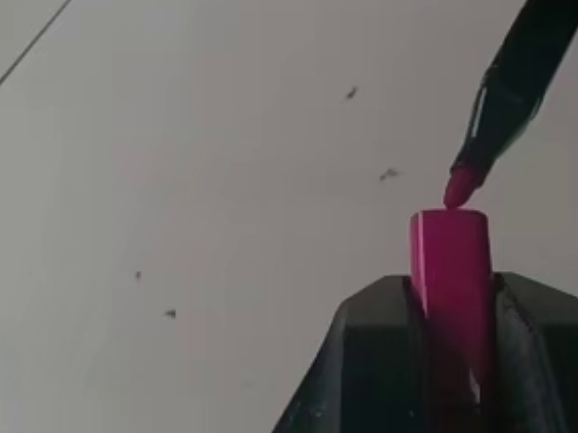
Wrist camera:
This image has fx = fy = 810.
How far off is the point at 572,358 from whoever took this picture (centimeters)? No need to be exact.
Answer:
about 7 cm
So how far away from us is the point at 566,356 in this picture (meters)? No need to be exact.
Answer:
about 0.07 m
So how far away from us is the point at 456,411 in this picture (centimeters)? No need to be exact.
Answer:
about 9 cm
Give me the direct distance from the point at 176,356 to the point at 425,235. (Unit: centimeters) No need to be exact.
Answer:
about 11 cm
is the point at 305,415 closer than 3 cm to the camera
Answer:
no
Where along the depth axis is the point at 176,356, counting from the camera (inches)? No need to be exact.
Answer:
about 8 in
